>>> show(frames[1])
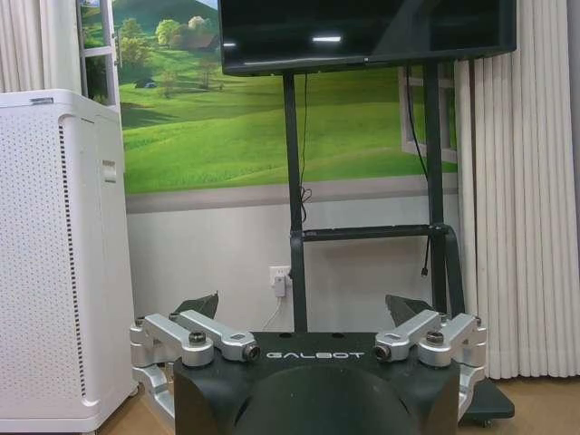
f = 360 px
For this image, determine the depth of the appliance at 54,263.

1.03 m

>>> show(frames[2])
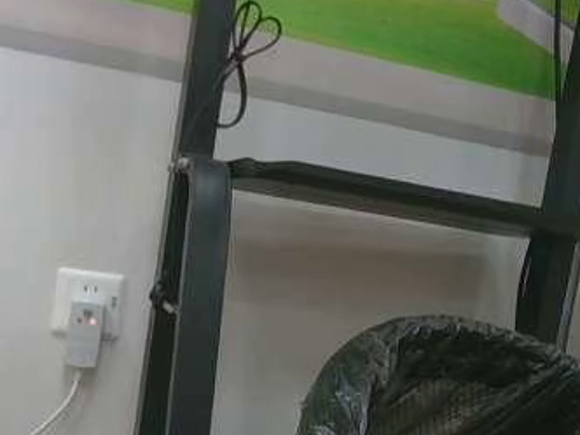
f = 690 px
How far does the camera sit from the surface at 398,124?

1.01 m

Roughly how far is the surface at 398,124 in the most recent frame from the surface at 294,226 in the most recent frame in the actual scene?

0.21 m

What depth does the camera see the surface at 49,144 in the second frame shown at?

0.86 m

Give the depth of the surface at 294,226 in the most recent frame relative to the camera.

0.96 m

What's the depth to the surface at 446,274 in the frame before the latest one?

1.32 m

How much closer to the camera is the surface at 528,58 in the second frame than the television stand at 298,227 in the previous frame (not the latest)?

0.26 m

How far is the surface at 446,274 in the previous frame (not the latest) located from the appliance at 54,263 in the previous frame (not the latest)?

1.31 m

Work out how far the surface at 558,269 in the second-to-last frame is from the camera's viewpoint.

1.23 m

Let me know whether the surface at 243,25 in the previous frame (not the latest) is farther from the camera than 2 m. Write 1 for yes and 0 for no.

0

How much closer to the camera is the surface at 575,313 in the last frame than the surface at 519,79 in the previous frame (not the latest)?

0.19 m

